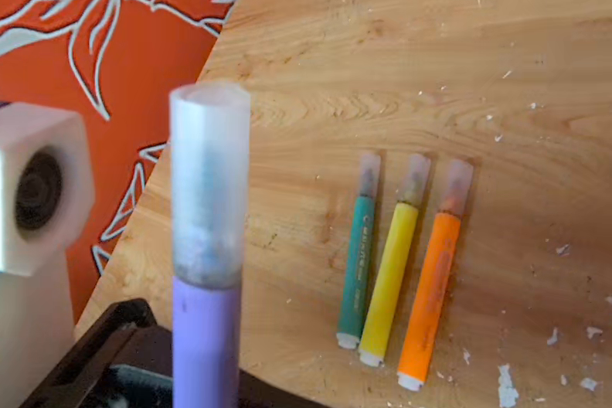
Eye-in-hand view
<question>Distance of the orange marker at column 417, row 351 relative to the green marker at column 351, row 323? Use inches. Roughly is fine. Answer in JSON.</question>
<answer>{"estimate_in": 2}</answer>
